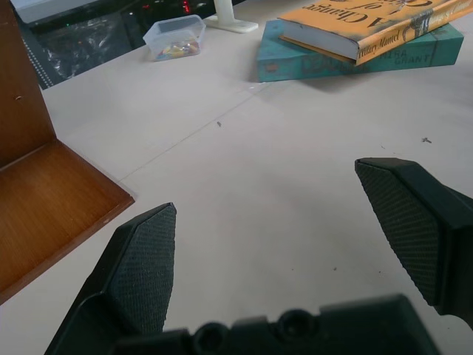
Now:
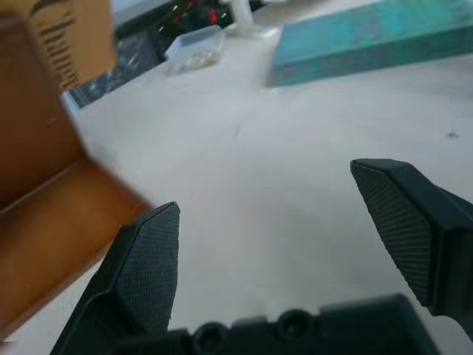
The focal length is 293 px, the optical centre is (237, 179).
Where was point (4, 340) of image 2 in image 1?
out of view
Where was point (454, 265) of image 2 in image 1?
on the gripper
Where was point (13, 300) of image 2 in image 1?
out of view
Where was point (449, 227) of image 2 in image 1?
on the gripper
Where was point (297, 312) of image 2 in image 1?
on the gripper
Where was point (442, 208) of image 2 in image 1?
on the gripper
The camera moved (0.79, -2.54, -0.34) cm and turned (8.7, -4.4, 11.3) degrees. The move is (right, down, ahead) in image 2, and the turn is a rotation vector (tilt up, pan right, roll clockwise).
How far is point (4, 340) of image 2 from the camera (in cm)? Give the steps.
Same point in image 1: out of view, so can't triangulate
Depth ≈ 21.4 cm
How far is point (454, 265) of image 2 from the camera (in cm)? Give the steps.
Same point in image 1: it moves with the camera, so can't triangulate
Depth ≈ 6.2 cm
